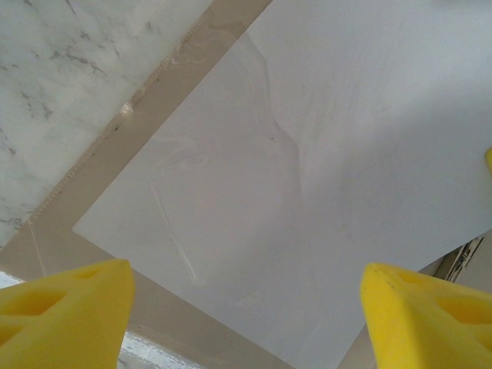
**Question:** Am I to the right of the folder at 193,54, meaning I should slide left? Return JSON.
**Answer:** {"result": true}

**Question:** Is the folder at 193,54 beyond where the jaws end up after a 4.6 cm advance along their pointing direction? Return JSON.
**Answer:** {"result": true}

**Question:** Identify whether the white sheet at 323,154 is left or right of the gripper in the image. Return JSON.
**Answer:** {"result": "right"}

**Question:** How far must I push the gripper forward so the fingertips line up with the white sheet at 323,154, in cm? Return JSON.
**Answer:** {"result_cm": 11}

